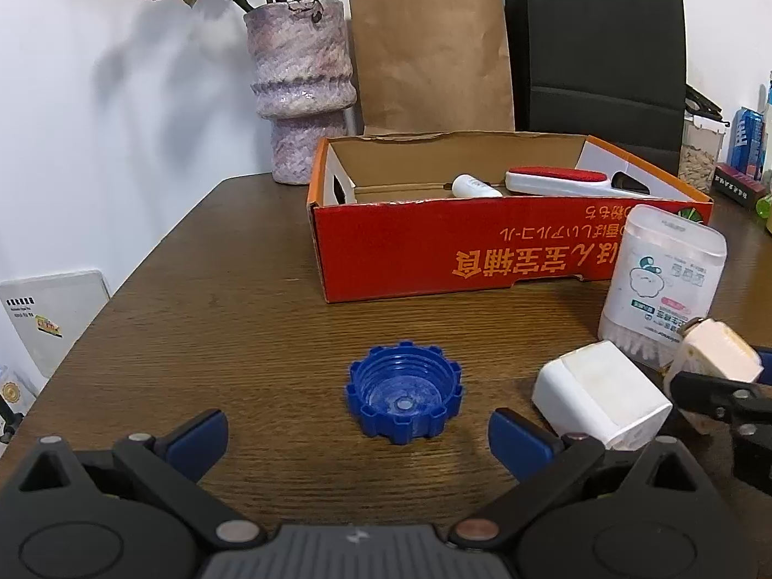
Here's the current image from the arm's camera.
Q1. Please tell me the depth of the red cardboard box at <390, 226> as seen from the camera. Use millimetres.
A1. Roughly 243 mm.

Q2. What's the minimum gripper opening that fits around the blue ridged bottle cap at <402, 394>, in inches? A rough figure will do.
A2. I'd estimate 2 in.

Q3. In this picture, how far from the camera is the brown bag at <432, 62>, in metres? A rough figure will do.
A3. I'd say 0.45 m.

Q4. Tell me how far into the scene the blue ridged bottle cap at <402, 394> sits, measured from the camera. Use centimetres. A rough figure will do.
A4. The camera is 19 cm from the blue ridged bottle cap at <402, 394>.

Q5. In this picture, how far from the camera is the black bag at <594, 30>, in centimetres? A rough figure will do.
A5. That's 36 cm.

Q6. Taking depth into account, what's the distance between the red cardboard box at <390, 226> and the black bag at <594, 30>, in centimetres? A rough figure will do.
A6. They're about 43 cm apart.

